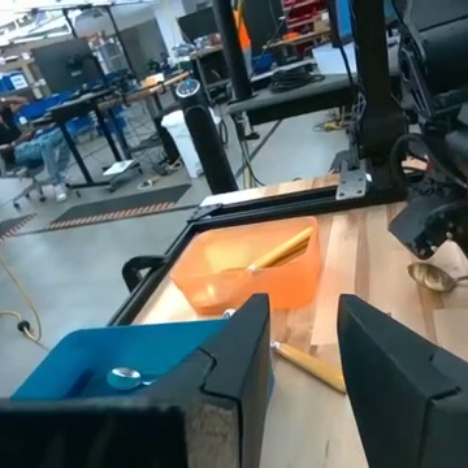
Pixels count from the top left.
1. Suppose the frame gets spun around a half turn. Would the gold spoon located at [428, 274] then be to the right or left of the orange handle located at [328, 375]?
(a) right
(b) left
b
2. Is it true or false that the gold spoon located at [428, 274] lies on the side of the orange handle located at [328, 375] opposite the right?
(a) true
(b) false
b
